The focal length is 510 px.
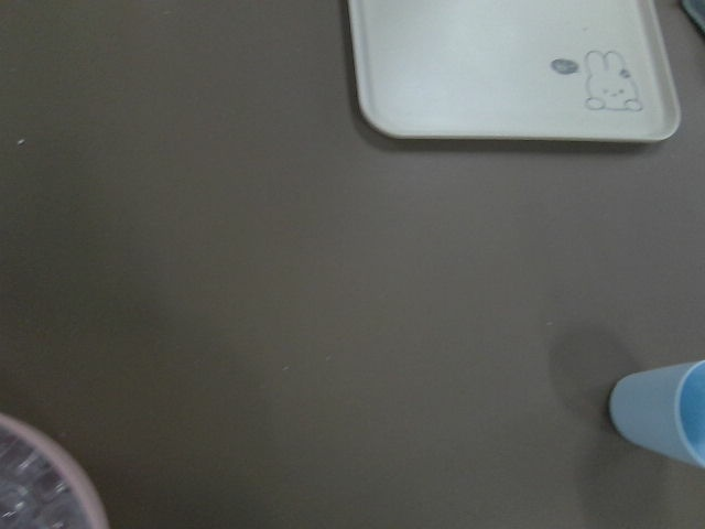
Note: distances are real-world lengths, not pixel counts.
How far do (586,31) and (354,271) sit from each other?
1.135 ft

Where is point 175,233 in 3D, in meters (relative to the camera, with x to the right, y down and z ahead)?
(-0.134, -0.026, 0.386)

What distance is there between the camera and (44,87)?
0.394 metres

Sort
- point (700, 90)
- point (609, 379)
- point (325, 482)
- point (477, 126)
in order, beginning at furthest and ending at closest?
1. point (700, 90)
2. point (477, 126)
3. point (609, 379)
4. point (325, 482)

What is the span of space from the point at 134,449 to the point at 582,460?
332 mm

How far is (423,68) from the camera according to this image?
0.458 meters

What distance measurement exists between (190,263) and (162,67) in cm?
16.8

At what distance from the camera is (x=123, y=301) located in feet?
1.200

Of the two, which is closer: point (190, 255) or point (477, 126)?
point (190, 255)

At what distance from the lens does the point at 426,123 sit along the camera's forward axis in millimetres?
446

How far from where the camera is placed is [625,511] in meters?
0.395

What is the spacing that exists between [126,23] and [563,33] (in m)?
0.402

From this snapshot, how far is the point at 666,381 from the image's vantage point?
0.352 meters

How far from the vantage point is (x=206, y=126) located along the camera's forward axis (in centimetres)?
41.3

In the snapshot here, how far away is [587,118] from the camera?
0.478 meters

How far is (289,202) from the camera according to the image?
41.1cm

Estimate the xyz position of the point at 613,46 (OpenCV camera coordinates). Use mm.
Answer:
(258, -219, 507)

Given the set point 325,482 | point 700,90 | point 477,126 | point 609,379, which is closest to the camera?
point 325,482

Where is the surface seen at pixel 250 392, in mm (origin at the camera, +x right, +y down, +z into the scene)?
(-74, 90, 369)

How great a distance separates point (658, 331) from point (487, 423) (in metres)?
0.180

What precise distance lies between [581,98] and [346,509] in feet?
1.359

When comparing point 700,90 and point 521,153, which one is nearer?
point 521,153

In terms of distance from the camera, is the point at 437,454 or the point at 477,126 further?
the point at 477,126
